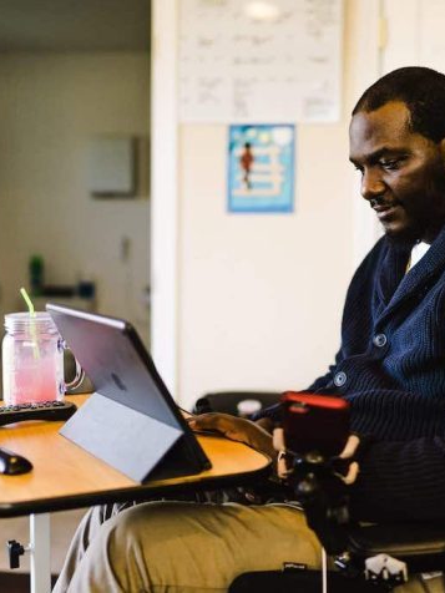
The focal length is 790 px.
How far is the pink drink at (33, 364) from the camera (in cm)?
150.5
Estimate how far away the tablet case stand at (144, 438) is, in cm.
117.1
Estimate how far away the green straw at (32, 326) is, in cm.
146.7
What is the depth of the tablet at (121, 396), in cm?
116.8
